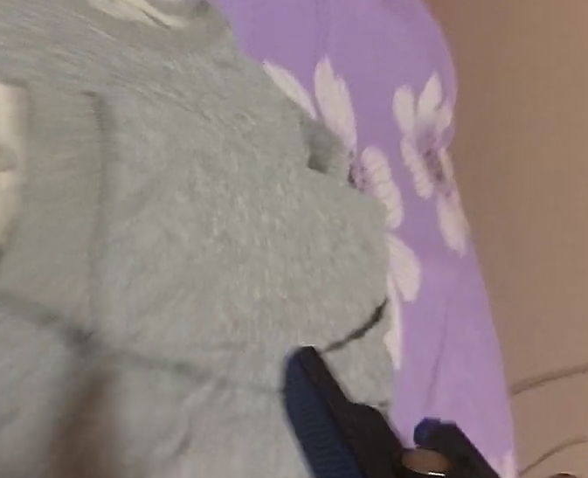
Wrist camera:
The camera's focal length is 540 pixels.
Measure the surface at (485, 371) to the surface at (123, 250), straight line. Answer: The distance from the surface at (485, 371) to the surface at (123, 250) is 52.5 cm.
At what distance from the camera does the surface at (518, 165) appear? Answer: Looking through the camera, the surface at (518, 165) is about 109.1 cm away.
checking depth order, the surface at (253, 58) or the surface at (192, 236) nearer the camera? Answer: From the camera's viewpoint, the closer of the surface at (253, 58) and the surface at (192, 236) is the surface at (192, 236).
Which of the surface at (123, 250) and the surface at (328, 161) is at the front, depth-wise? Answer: Looking at the surface at (123, 250) and the surface at (328, 161), the camera sits closer to the surface at (123, 250).
